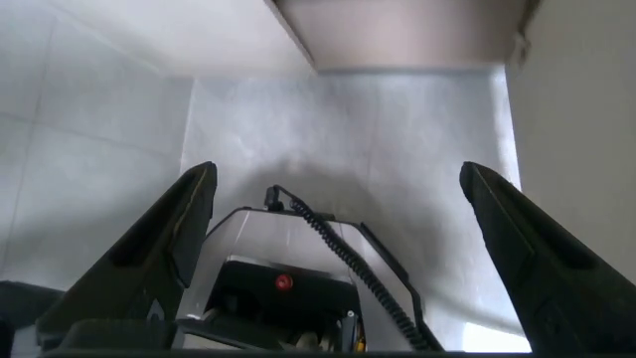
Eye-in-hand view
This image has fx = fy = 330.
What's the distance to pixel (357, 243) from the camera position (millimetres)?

547 millimetres

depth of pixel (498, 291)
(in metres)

0.693 metres

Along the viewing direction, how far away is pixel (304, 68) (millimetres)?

719 millimetres

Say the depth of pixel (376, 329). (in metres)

0.524 metres

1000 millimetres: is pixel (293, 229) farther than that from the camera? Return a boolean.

false

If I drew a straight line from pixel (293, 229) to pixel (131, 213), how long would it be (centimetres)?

50.8 centimetres

